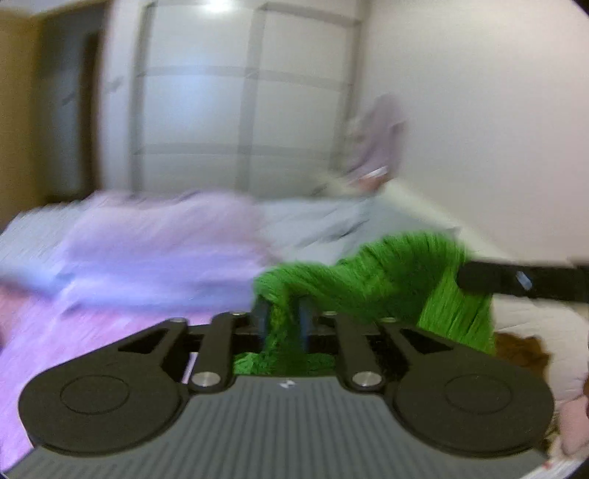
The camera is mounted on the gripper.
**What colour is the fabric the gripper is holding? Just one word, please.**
Green

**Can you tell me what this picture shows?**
A black two-jawed gripper holds a bright green, fuzzy-looking piece of fabric in a bedroom, with pale folded bedding and a white panelled unit behind it.

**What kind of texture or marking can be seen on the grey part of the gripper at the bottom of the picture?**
Fine parallel ridges

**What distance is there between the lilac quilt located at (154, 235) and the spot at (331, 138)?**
177 cm

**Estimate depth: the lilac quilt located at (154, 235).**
74 cm

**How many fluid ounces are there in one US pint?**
16 fluid ounces

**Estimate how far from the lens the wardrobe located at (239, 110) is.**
191 cm

